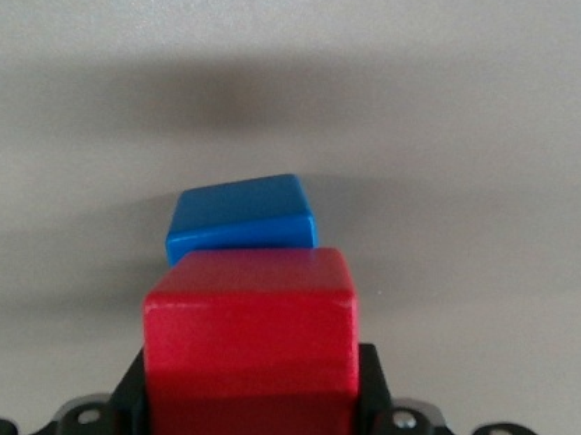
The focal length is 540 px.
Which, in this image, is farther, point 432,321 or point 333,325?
point 432,321

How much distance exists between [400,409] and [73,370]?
0.173 m

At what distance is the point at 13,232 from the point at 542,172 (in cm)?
22.3

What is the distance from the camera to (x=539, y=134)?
0.226 meters

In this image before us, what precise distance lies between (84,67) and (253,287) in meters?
0.122

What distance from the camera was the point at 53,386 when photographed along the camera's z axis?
0.245 meters

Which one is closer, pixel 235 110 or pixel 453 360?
pixel 235 110

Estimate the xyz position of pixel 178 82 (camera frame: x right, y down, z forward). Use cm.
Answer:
(-4.3, -5.2, 20.5)

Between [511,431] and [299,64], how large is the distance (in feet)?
0.481

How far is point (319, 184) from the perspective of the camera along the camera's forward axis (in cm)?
22.4

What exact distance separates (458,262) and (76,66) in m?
0.179

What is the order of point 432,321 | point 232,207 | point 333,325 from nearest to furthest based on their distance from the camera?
point 333,325 → point 232,207 → point 432,321

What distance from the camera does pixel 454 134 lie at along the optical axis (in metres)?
0.222

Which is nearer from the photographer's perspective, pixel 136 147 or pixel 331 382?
pixel 331 382

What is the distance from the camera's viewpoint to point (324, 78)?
0.210m

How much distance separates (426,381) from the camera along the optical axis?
10.36 inches

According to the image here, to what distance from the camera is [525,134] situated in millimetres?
225

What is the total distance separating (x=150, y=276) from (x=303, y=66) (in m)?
0.109

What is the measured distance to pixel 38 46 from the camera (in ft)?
0.644

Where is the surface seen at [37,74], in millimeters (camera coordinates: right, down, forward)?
(-95, -54, 200)

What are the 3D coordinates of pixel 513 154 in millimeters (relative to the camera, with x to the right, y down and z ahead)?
(95, -27, 228)

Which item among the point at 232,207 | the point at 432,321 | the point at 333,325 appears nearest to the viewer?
the point at 333,325

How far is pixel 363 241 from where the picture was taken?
235mm
